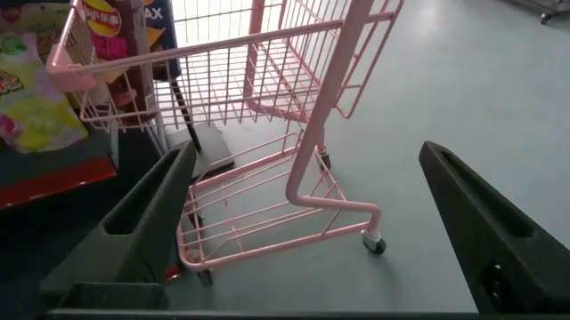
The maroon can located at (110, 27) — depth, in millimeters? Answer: 355mm.
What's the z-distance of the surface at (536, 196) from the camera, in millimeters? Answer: 1160mm.
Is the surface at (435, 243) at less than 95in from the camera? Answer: Yes.
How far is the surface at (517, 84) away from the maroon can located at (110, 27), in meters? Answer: 2.013m.
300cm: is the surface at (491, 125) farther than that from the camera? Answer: No.
